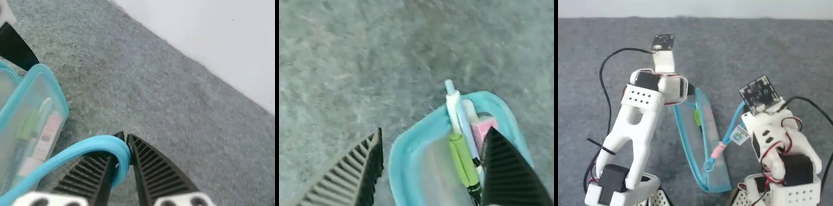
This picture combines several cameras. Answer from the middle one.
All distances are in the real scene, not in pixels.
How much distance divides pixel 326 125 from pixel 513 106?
15.0 centimetres

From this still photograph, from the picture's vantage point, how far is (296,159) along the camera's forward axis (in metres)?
0.21

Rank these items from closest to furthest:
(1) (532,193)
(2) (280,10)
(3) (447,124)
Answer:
1. (1) (532,193)
2. (3) (447,124)
3. (2) (280,10)

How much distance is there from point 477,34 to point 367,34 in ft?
0.28

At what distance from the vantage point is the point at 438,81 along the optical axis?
0.21 m

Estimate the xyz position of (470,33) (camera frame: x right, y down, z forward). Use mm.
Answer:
(42, -54, 210)

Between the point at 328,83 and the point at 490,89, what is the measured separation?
12.8 cm

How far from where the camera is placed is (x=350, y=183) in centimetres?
9.4

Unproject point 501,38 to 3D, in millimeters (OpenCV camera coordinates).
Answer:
(66, -50, 212)

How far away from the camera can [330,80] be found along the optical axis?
207mm

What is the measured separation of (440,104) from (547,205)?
0.449 feet

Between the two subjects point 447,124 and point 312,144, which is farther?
point 312,144

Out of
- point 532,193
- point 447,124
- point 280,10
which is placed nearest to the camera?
point 532,193

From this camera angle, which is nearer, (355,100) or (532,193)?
(532,193)

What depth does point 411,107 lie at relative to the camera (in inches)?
8.39

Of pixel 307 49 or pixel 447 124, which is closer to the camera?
pixel 447 124

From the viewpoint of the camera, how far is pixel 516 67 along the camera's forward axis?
0.21m

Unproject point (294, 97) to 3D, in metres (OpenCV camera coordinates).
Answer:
(-0.095, -0.005, 0.207)

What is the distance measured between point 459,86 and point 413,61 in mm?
41

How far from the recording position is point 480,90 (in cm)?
21.5

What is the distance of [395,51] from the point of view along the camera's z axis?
0.21 meters

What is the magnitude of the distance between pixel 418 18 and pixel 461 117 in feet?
0.32

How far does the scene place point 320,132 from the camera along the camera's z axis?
0.21m
